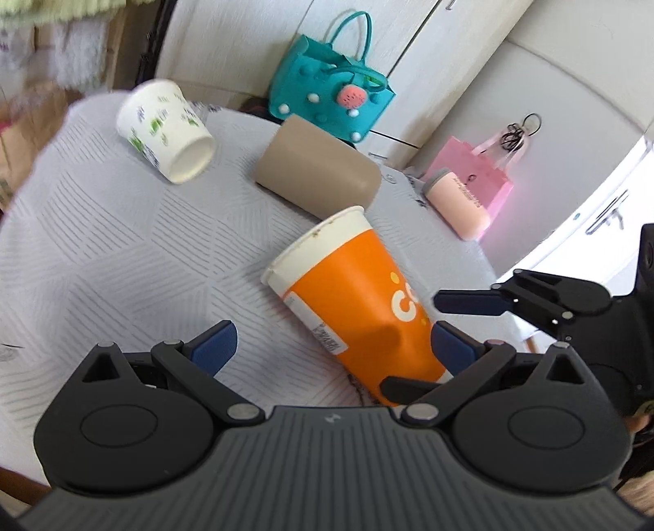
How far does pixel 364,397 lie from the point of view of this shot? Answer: 20.4 centimetres
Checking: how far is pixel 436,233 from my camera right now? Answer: 41.9 centimetres
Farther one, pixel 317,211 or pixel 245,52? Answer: Pixel 245,52
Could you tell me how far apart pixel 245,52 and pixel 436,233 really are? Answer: 71.7 centimetres
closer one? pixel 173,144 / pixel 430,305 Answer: Pixel 173,144
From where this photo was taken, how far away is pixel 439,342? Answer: 12.9 centimetres
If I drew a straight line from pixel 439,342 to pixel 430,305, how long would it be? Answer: 18.9 centimetres
